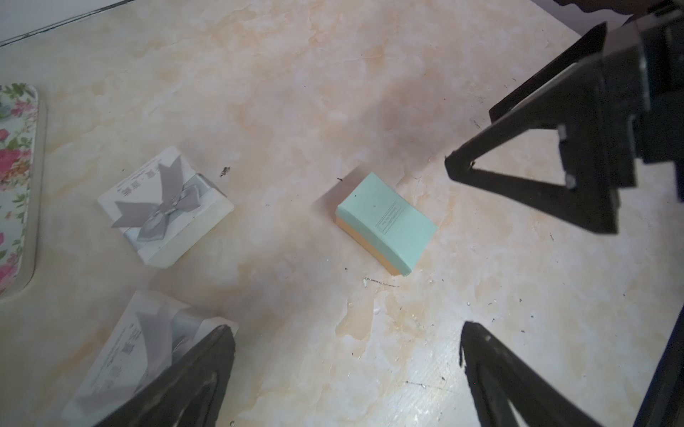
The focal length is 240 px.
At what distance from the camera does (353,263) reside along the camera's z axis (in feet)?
0.766

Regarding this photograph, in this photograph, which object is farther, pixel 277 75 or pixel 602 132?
pixel 277 75

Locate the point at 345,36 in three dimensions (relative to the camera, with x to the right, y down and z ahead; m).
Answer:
(0.000, -0.226, 0.344)

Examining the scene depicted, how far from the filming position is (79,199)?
0.749 feet

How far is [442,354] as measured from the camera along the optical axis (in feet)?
0.699

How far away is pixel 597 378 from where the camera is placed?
0.717ft

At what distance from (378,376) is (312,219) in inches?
5.64

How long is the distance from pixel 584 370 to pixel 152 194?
41.0 centimetres

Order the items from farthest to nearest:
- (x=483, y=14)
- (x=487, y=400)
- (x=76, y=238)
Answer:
(x=483, y=14) → (x=76, y=238) → (x=487, y=400)

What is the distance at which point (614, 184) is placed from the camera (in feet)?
0.309

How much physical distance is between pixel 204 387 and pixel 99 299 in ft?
0.662

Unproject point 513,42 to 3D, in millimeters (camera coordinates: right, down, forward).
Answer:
(266, -239, 377)

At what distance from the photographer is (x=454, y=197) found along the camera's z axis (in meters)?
0.270

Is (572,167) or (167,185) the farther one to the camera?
(167,185)

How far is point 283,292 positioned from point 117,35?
0.373 m

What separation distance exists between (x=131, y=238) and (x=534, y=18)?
2.045 feet

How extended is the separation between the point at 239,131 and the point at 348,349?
24.0cm

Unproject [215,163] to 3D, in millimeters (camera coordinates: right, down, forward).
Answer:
(-138, -41, 255)

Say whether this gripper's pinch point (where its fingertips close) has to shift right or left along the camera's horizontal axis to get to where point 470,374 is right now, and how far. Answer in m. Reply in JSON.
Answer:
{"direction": "right", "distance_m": 0.047}

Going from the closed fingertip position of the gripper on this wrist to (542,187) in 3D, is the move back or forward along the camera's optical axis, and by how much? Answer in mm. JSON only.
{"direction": "forward", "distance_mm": 26}

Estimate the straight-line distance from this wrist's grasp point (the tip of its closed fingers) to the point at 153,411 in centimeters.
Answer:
6.0

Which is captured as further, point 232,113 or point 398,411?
point 232,113

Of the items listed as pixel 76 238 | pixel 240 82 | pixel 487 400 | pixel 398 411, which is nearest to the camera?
pixel 487 400

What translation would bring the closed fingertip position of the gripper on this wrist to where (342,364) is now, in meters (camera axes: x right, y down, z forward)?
(-0.002, 0.077, 0.108)

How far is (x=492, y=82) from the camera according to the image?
340mm

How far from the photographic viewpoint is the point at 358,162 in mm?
273

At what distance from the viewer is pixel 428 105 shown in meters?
0.313
